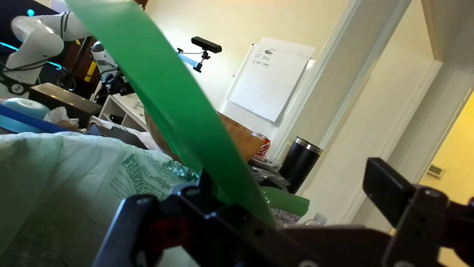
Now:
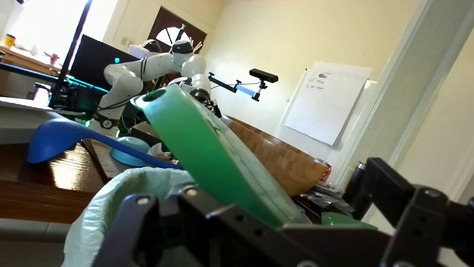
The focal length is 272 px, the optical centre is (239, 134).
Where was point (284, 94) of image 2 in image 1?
[230, 69]
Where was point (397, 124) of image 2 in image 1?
[333, 101]
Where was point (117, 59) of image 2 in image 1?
[30, 11]
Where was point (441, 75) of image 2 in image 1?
[374, 55]
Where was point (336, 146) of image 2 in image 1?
[278, 123]
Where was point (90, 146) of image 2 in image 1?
out of view
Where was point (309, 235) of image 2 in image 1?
on the gripper
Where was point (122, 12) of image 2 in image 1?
out of view
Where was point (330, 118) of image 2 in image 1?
[273, 95]
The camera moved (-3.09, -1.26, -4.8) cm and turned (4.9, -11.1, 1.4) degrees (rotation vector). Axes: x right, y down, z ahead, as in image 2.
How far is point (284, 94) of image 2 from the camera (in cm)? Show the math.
In image 1: (230, 69)
Lens distortion: small
Without the rotation = (230, 69) rotated by (-4.9, 11.1, -1.4) degrees = (282, 92)
Parallax in x = 282 − 284 = -2 px, too small to triangulate
Depth by eye ≈ 259.9 cm
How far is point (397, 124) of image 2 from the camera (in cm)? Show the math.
In image 1: (333, 101)
Lens distortion: small
Without the rotation = (333, 101) rotated by (-4.9, 11.1, -1.4) degrees = (395, 119)
Parallax in y = 119 − 124 = -5 px, too small to triangulate
Depth by eye ≈ 92.0 cm
